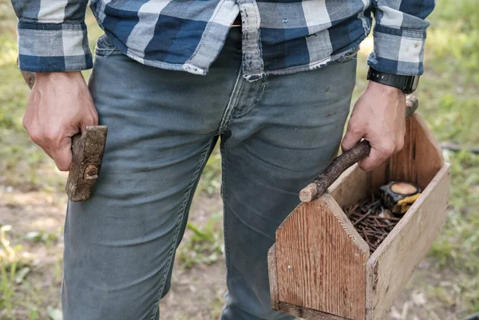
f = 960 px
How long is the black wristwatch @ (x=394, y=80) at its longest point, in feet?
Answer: Approximately 0.3 ft.
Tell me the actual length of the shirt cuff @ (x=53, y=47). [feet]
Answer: Approximately 0.3 ft.
